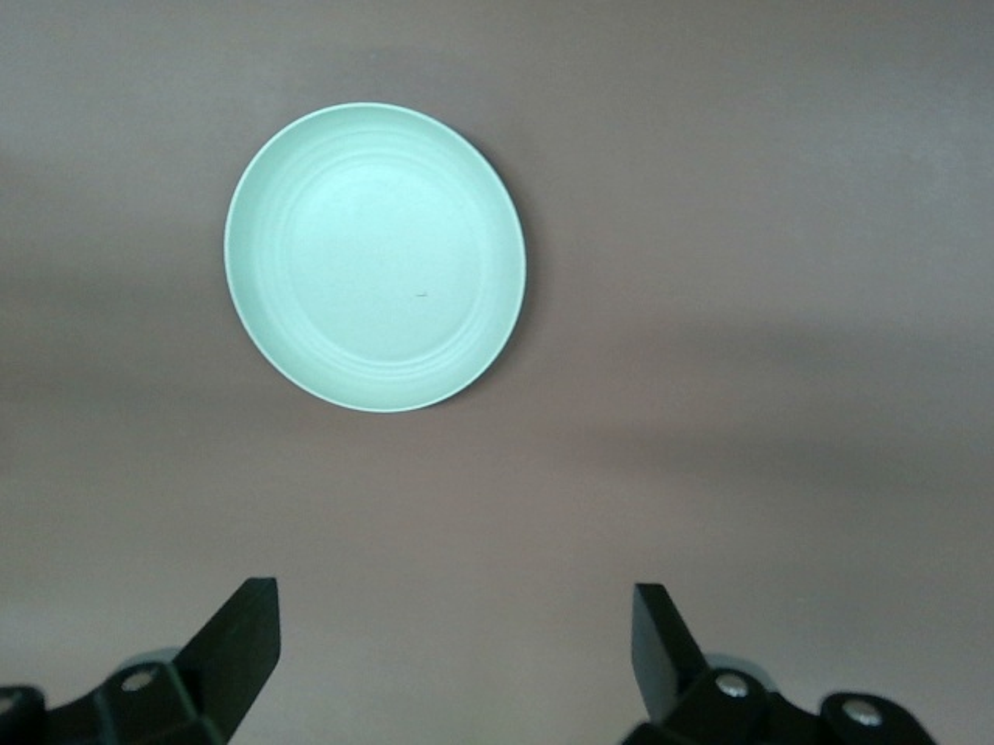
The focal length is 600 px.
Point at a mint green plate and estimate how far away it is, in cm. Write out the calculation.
Position in the image: (375, 244)
Edges: (375, 104), (375, 410)
Size in the image = 410 − 104 = 306 px
Actual size ≈ 22.7 cm
Distance from the camera = focal length × actual size ÷ size in the image = 600 × 22.7 ÷ 306 = 44.5 cm
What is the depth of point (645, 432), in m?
0.481
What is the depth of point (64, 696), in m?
0.623
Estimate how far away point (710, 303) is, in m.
0.449
